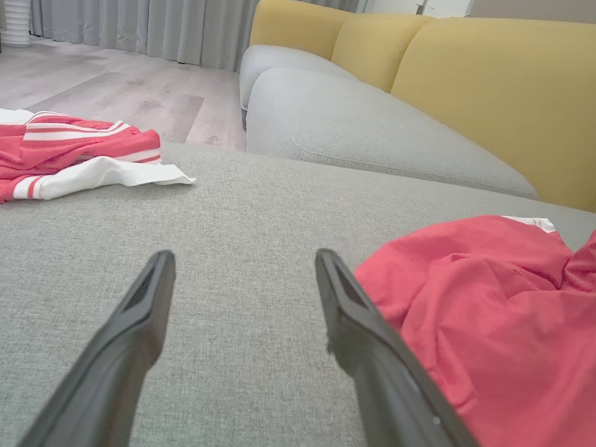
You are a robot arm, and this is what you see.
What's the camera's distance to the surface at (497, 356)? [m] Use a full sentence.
The camera sees the surface at (497, 356) at a depth of 0.19 metres.
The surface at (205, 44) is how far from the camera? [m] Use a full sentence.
Measured from the camera, the surface at (205, 44) is 3.43 metres away.
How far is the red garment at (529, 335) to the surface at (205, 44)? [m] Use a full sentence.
The red garment at (529, 335) and the surface at (205, 44) are 3.83 metres apart.
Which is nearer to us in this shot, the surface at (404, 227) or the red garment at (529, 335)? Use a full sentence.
In this photo, of the surface at (404, 227) and the red garment at (529, 335), the one closer to the camera is the red garment at (529, 335).
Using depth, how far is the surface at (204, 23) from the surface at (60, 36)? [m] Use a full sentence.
Measured in 3D, the distance from the surface at (204, 23) to the surface at (60, 36) is 1.39 metres.
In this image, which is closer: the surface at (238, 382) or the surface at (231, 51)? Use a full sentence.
Between the surface at (238, 382) and the surface at (231, 51), the one closer to the camera is the surface at (238, 382).
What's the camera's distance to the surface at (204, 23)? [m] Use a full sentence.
From the lens, the surface at (204, 23) is about 3.34 metres away.
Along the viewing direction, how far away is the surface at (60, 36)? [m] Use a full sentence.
The surface at (60, 36) appears at a camera distance of 3.13 metres.
